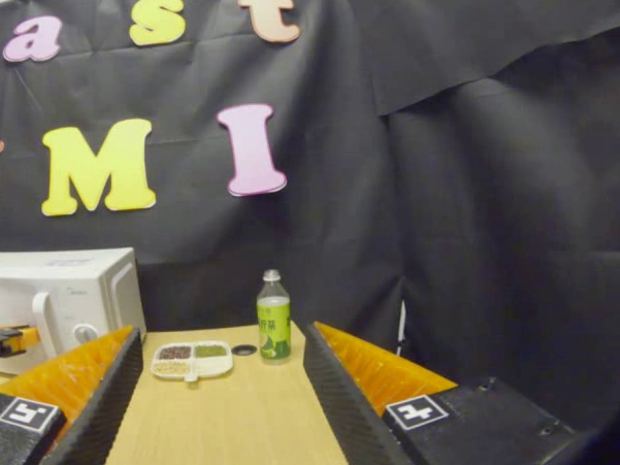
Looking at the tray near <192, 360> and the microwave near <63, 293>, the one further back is the tray.
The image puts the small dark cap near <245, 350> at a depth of 26.5 in.
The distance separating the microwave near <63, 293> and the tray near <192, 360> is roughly 11.9 in.
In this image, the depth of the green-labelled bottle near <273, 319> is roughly 23.5 in.
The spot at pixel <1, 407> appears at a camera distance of 1.9 in.
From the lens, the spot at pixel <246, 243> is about 36.8 in away.
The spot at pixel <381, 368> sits 4.7 in from the camera.
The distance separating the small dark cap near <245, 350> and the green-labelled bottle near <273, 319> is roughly 5.9 in.
